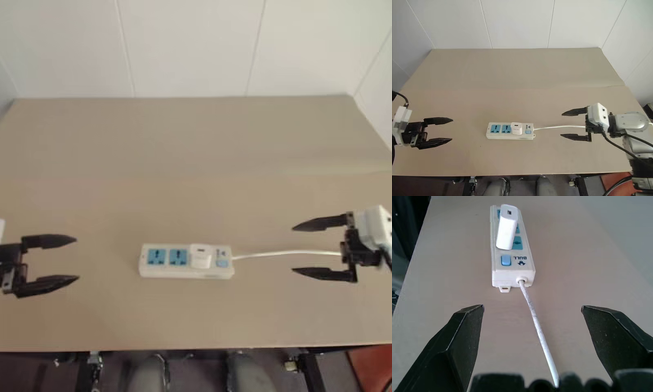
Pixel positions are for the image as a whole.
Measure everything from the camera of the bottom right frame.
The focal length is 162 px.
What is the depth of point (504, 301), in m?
0.236
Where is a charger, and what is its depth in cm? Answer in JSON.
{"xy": [506, 232], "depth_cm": 21.3}
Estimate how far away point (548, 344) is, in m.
0.201
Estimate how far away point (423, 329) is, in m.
0.193
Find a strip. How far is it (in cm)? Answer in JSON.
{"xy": [511, 266], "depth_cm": 21.5}
